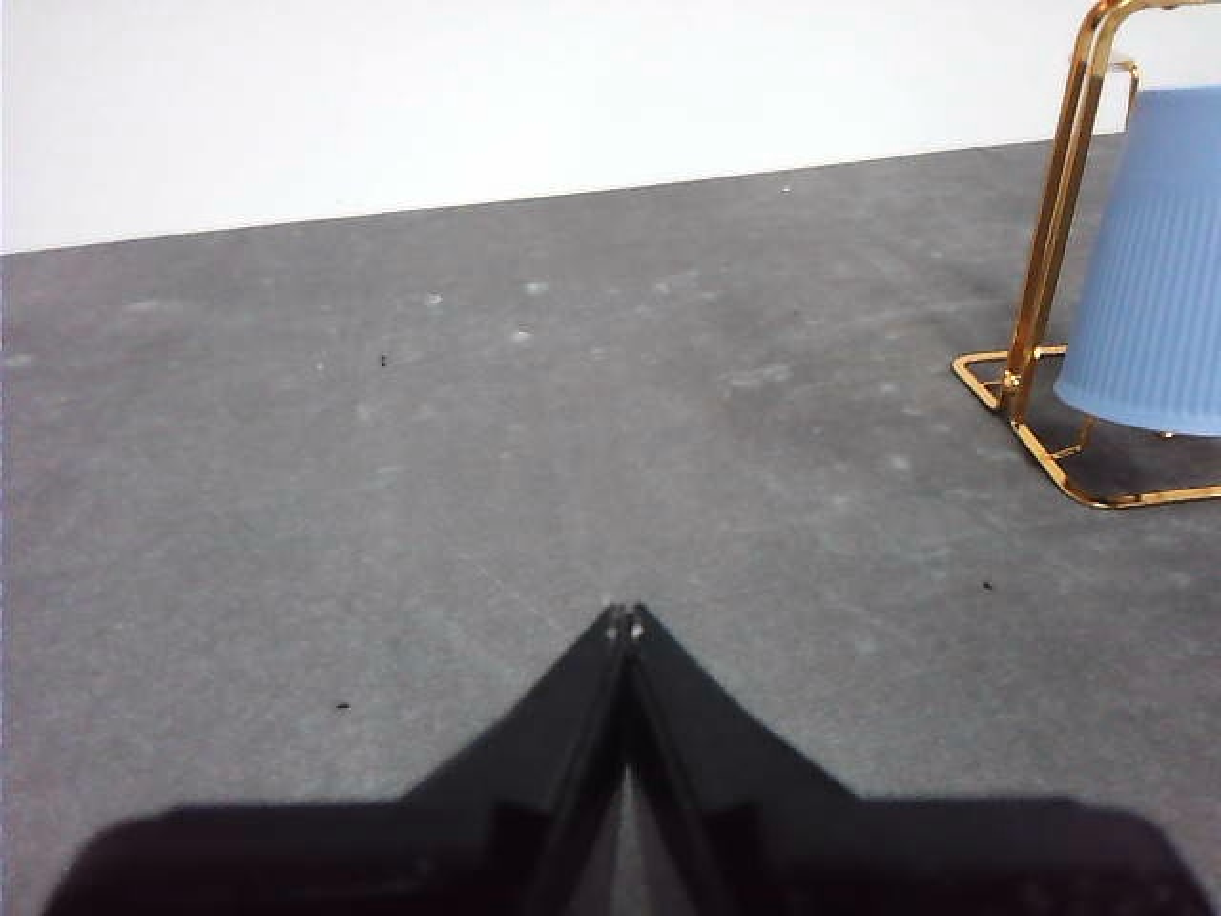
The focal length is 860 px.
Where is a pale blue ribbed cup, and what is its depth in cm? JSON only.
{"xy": [1141, 363], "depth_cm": 29.4}
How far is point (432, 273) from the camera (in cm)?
58.2
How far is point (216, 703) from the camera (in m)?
0.278
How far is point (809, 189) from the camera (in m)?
0.689
